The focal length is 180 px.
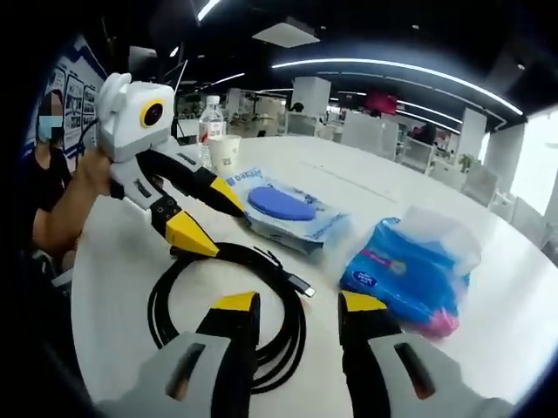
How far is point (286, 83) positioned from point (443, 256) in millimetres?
5551

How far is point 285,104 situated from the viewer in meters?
4.706

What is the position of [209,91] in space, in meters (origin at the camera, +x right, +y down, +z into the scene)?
(-2.576, -3.657, 4.310)

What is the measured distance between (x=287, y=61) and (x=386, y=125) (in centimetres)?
392.9

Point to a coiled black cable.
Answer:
(159, 310)

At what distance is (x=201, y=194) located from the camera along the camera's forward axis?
0.542ft

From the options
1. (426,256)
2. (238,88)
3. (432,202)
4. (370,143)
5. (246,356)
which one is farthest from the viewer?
(238,88)

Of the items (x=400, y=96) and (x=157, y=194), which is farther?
(x=400, y=96)

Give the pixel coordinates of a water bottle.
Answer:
(209, 121)

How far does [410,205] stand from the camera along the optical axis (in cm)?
37.0

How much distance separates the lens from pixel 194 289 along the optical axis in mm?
144

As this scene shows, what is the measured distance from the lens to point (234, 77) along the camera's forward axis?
419.8cm

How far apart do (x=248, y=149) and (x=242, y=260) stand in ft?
1.778

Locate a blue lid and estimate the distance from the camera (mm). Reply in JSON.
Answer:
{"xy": [283, 209], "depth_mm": 252}

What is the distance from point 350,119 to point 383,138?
0.301 metres

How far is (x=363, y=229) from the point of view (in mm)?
265

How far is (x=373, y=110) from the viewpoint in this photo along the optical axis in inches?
108.44

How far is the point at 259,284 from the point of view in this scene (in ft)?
0.538

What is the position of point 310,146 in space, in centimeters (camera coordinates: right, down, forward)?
(7.3, -30.0, 80.8)

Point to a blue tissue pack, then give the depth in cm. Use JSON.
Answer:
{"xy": [410, 271], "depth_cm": 15.0}

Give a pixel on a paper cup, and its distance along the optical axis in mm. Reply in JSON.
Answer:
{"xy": [226, 156], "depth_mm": 333}

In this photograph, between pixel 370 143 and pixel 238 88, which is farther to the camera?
pixel 238 88
